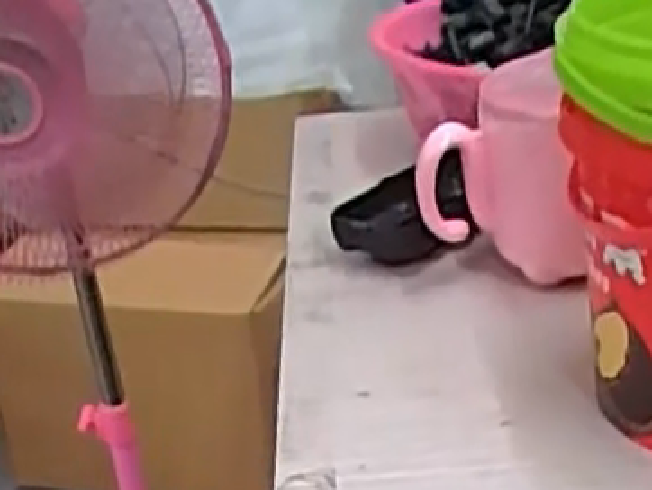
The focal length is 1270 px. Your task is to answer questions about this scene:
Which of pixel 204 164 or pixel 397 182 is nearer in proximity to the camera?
pixel 397 182

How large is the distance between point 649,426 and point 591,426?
0.102 ft

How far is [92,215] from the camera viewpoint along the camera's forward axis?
3.547 feet

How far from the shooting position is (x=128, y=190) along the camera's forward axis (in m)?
1.086

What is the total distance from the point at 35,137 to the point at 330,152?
0.347 m

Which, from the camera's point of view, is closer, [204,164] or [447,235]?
[447,235]

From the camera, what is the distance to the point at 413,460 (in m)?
0.476

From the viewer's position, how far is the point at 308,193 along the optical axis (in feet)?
2.363

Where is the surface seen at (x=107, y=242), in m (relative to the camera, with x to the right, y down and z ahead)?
(-0.182, -0.002, 1.072)

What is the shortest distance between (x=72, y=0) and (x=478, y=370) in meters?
0.653

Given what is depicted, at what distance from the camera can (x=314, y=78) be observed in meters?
1.623

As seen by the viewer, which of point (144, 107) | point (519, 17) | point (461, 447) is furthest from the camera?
point (144, 107)

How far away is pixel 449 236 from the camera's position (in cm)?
60.9

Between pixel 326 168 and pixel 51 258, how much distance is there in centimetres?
44.1

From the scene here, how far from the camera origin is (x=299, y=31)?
1719mm

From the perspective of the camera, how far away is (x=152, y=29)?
1.071 meters

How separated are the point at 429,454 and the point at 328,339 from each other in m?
0.107

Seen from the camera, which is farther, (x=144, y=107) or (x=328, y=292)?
(x=144, y=107)

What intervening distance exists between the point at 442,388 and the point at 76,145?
577 mm

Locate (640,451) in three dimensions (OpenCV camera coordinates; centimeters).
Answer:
(11.6, 7.6, 46.2)

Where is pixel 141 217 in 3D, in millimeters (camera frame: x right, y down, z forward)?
(-159, -23, 1112)

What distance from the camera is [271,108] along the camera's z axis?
1703 mm

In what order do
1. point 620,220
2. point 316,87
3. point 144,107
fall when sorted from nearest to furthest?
point 620,220 < point 144,107 < point 316,87
